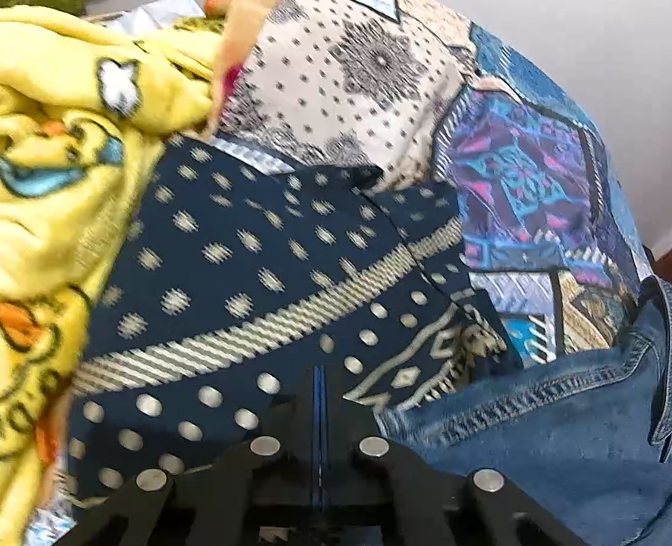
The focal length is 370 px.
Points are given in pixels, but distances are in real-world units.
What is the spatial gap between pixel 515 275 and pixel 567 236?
3.59 inches

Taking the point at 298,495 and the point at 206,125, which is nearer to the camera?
the point at 298,495

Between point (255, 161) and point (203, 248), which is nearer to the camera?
point (203, 248)

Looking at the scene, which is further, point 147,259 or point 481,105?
point 481,105

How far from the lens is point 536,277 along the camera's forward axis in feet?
0.799

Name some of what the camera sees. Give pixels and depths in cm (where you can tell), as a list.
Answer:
- denim jacket [586,445]
- patchwork bedspread [515,177]: 32.0 cm
- navy dotted garment [258,279]: 17.2 cm

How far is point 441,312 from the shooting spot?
0.643 feet

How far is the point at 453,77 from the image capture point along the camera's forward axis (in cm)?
35.3

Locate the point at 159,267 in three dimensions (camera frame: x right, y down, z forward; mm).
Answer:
(-81, -3, 154)

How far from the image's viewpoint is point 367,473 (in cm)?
7.4

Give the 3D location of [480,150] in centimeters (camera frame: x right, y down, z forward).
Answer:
(14.9, -12.6, 34.1)

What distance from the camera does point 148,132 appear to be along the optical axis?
8.24 inches

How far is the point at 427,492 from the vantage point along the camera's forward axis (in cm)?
6.3

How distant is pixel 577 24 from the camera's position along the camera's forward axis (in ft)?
2.723

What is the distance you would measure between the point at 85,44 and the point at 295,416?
246 millimetres

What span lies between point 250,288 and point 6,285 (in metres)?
0.125

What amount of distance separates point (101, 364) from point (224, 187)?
118 millimetres

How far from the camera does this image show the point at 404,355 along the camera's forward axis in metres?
0.180
